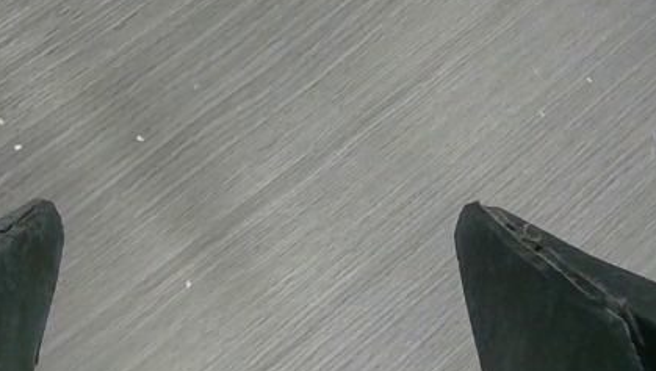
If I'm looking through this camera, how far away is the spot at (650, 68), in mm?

384 millimetres.

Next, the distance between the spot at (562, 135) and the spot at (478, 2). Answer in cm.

8.5 centimetres.

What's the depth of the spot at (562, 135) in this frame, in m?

0.372 metres.

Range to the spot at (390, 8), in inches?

13.6 inches.

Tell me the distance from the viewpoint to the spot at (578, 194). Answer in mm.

375 millimetres.

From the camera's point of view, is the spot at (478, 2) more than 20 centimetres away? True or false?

True.

